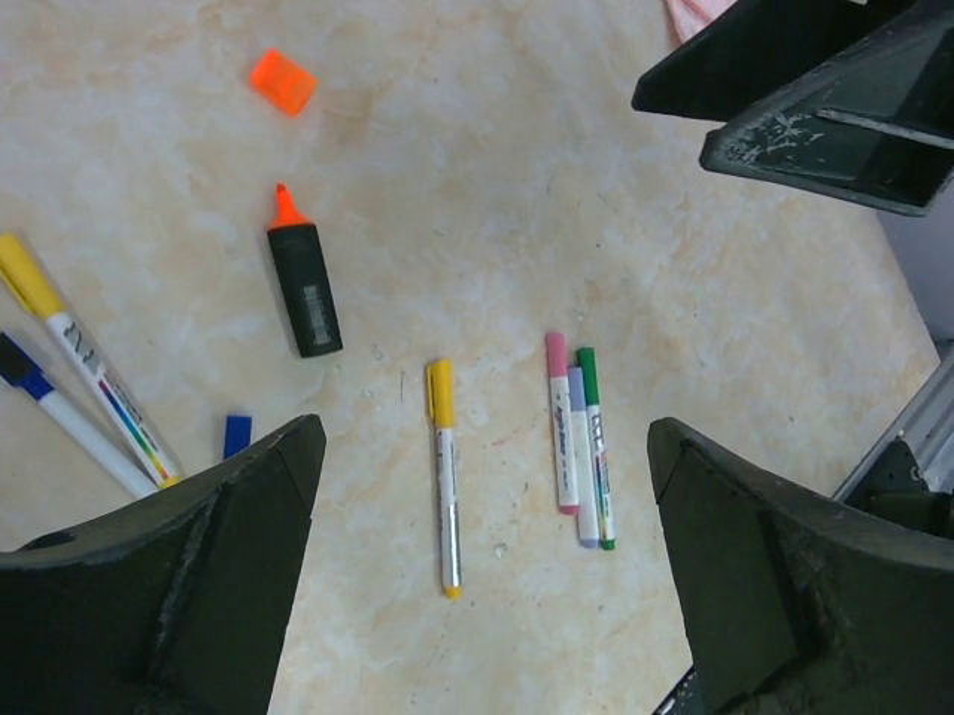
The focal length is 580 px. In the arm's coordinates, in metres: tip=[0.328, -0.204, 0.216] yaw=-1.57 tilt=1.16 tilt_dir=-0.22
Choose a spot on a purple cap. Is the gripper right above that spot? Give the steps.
Purple cap: at (577, 401)
Where the gripper would land: (334, 471)
Error right in the picture ≈ 0.161 m
Error up in the picture ≈ 0.050 m
Picture right, in the arm's axes = (cos(yaw), sin(yaw)) = (cos(-1.57), sin(-1.57)) = (0.001, -1.000)
Picture up, in the arm's axes = (-sin(yaw), cos(yaw)) = (1.000, 0.001)
Move = error right × picture right + error up × picture up = 0.161 × (0.001, -1.000) + 0.050 × (1.000, 0.001) = (0.050, -0.161) m
Target = tip + move = (0.328, -0.204) + (0.050, -0.161) = (0.378, -0.365) m
Distance to move = √(0.050² + (-0.161)²) = 0.169 m
Lined up (within 0.02 m)? 0.169 ≥ 0.02, so no
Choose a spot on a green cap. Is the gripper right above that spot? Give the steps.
Green cap: at (585, 356)
Where the gripper would land: (334, 471)
Error right in the picture ≈ 0.169 m
Error up in the picture ≈ 0.082 m
Picture right, in the arm's axes = (cos(yaw), sin(yaw)) = (cos(-1.57), sin(-1.57)) = (0.001, -1.000)
Picture up, in the arm's axes = (-sin(yaw), cos(yaw)) = (1.000, 0.001)
Move = error right × picture right + error up × picture up = 0.169 × (0.001, -1.000) + 0.082 × (1.000, 0.001) = (0.082, -0.169) m
Target = tip + move = (0.328, -0.204) + (0.082, -0.169) = (0.410, -0.373) m
Distance to move = √(0.082² + (-0.169)²) = 0.188 m
Lined up (within 0.02 m)? 0.188 ≥ 0.02, so no
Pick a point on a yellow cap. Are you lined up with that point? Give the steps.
Yellow cap: at (438, 371)
Where the gripper would land: (334, 471)
Error right in the picture ≈ 0.058 m
Error up in the picture ≈ 0.061 m
Picture right, in the arm's axes = (cos(yaw), sin(yaw)) = (cos(-1.57), sin(-1.57)) = (0.001, -1.000)
Picture up, in the arm's axes = (-sin(yaw), cos(yaw)) = (1.000, 0.001)
Move = error right × picture right + error up × picture up = 0.058 × (0.001, -1.000) + 0.061 × (1.000, 0.001) = (0.061, -0.058) m
Target = tip + move = (0.328, -0.204) + (0.061, -0.058) = (0.389, -0.262) m
Distance to move = √(0.061² + (-0.058)²) = 0.084 m
Lined up (within 0.02 m)? 0.084 ≥ 0.02, so no
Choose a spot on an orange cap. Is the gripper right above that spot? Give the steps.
Orange cap: at (286, 85)
Where the gripper would land: (334, 471)
Error right in the picture ≈ -0.045 m
Error up in the picture ≈ 0.219 m
Picture right, in the arm's axes = (cos(yaw), sin(yaw)) = (cos(-1.57), sin(-1.57)) = (0.001, -1.000)
Picture up, in the arm's axes = (-sin(yaw), cos(yaw)) = (1.000, 0.001)
Move = error right × picture right + error up × picture up = -0.045 × (0.001, -1.000) + 0.219 × (1.000, 0.001) = (0.219, 0.045) m
Target = tip + move = (0.328, -0.204) + (0.219, 0.045) = (0.547, -0.159) m
Distance to move = √(0.219² + 0.045²) = 0.224 m
Lined up (within 0.02 m)? 0.224 ≥ 0.02, so no
